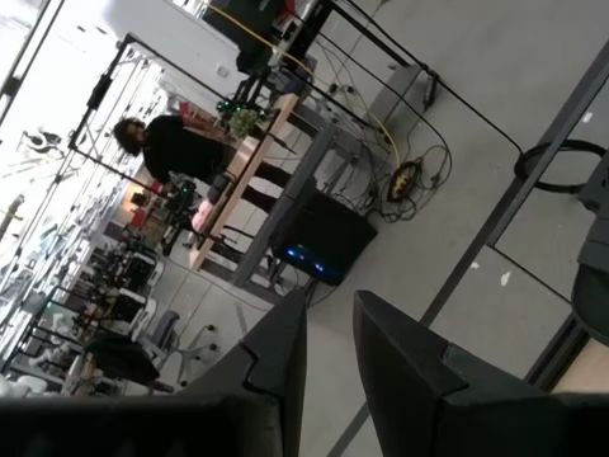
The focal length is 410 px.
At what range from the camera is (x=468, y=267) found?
1835 mm

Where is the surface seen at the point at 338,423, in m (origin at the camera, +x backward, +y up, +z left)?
(-2.033, -0.968, -0.165)

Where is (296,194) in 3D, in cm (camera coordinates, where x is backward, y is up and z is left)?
(-266.8, 21.7, 5.7)

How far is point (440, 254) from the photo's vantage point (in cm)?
202.5

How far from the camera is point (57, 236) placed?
385.7 cm

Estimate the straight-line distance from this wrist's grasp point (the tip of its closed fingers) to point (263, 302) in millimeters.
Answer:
3569

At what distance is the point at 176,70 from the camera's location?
324.0 centimetres

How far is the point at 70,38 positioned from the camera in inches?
129.73

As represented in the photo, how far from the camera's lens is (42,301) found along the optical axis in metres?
3.960

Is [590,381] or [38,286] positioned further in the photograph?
[38,286]

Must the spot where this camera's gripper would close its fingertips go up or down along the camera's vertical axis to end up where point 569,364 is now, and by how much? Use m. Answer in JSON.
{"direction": "down", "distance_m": 0.124}

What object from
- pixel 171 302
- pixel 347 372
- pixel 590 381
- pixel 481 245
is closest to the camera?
pixel 590 381

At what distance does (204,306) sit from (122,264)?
1118 mm

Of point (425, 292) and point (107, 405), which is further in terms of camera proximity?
point (425, 292)

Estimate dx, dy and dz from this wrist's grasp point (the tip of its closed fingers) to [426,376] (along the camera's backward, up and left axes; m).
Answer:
(0.048, -0.002, -0.013)

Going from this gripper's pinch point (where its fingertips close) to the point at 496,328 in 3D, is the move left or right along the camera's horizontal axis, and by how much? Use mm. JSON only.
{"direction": "right", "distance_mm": 714}

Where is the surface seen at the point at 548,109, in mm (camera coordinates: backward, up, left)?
(-1925, 545, -1120)

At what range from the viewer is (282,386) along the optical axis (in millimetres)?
60

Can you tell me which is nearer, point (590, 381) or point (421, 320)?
point (590, 381)

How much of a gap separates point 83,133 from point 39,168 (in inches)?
31.44

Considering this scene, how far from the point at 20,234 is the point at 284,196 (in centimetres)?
273.0

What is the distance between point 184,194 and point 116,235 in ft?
4.374

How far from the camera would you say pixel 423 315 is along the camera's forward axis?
191.4 centimetres

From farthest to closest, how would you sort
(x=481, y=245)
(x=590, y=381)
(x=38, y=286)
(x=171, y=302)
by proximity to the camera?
(x=171, y=302) > (x=38, y=286) > (x=481, y=245) > (x=590, y=381)

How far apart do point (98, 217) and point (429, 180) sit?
3136mm

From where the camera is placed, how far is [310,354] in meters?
2.561

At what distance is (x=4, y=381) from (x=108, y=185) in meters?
1.843
